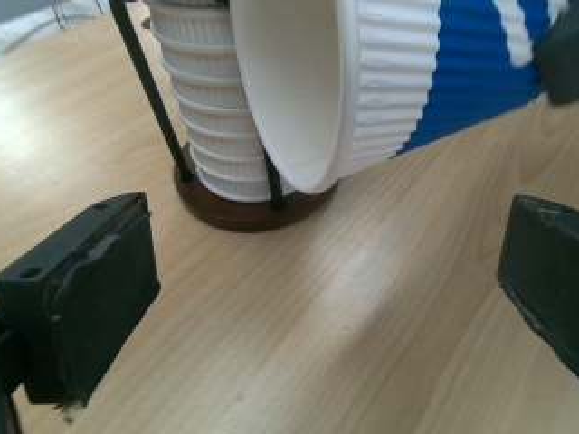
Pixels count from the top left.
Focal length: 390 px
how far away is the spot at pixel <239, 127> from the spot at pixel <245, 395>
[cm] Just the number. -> 12
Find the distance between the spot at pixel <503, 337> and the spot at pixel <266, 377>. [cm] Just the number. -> 11
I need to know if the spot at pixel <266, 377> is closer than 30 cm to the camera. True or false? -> True.
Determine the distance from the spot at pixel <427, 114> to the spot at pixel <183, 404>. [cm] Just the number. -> 15
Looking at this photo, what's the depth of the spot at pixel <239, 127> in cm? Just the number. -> 19
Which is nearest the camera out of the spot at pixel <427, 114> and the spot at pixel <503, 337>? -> spot at pixel <427, 114>
